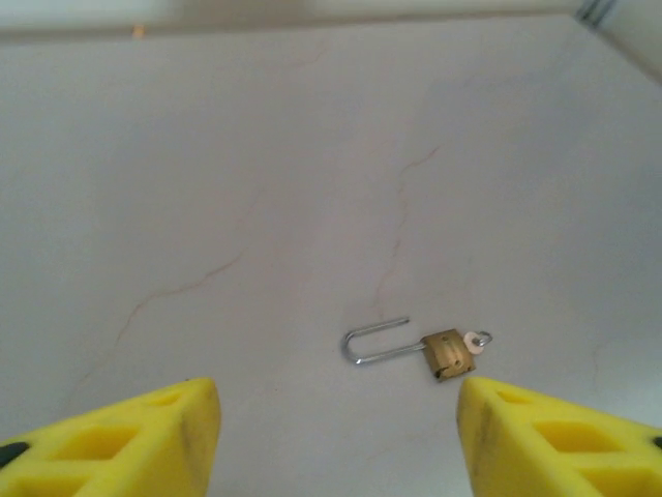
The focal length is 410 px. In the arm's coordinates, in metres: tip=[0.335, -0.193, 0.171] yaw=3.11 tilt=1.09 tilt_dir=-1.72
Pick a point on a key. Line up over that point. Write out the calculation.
Key: at (478, 341)
Where the gripper would land: (280, 481)
Error right in the image: about 0.129 m
Error up in the image: about 0.086 m
Image right, in the arm's axes = (cos(yaw), sin(yaw)) = (cos(3.11), sin(3.11)) = (-1.000, 0.032)
Image up, in the arm's axes = (-sin(yaw), cos(yaw)) = (-0.032, -1.000)
Move = error right * image right + error up * image up = 0.129 * (-1.000, 0.032) + 0.086 * (-0.032, -1.000) = (-0.132, -0.082) m
Goal = tip + move = (0.335, -0.193) + (-0.132, -0.082) = (0.203, -0.275) m
Length of the move = sqrt((-0.132)^2 + (-0.082)^2) = 0.155 m
Lined up before moving (within 0.02 m)? 0.155 >= 0.02, so no
